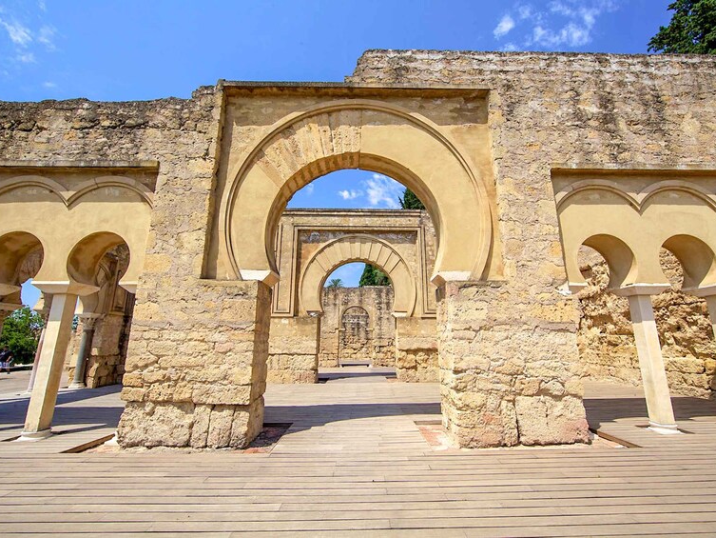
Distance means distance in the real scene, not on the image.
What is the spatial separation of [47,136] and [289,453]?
5320 mm

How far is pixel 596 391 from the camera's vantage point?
8447 millimetres

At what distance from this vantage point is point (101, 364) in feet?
34.4

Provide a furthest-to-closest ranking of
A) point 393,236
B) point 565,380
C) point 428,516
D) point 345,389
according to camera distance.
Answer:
point 393,236
point 345,389
point 565,380
point 428,516

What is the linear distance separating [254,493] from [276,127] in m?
4.25

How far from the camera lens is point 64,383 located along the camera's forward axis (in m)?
11.1

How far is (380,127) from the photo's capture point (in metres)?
5.01

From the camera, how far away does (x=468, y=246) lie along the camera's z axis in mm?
4582

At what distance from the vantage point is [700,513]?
8.04ft

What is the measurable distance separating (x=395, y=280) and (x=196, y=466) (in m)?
8.92

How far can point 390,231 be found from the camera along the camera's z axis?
40.5ft

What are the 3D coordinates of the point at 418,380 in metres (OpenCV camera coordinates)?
(1.77, 3.21, 10.43)

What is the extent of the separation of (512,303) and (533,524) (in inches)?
93.9

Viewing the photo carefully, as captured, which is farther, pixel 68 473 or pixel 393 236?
pixel 393 236

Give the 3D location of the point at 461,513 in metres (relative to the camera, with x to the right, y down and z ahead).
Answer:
(0.73, 1.70, 2.51)

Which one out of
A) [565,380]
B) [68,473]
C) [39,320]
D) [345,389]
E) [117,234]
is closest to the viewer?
[68,473]

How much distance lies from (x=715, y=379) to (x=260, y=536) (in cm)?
888

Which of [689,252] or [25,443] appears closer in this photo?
[25,443]

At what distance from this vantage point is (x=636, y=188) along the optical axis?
16.0ft

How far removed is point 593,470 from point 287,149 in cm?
495

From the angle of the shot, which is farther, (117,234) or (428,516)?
(117,234)

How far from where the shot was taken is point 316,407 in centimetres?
661

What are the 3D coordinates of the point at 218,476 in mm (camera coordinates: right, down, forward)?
(-1242, 1846, 3244)
